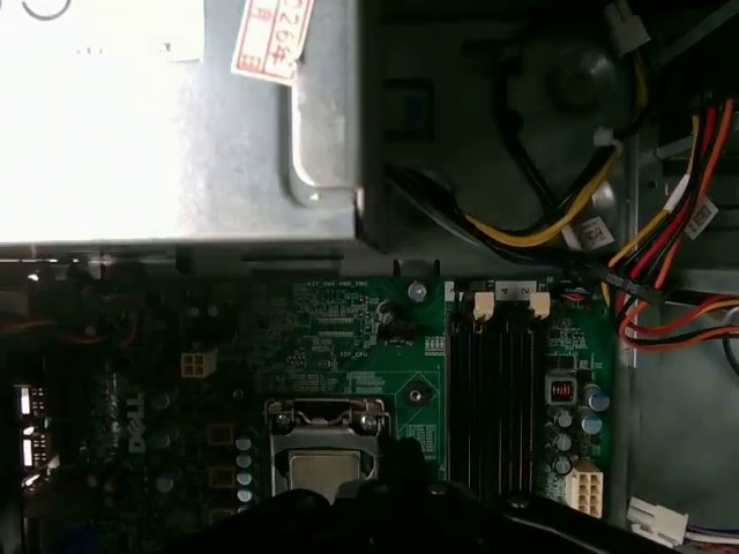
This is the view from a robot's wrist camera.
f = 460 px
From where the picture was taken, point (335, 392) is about 19 cm away.
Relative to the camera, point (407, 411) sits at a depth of 19 cm.
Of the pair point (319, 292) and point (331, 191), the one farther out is point (319, 292).
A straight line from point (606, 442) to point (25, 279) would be 24 cm long.
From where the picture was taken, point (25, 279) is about 17 cm away.
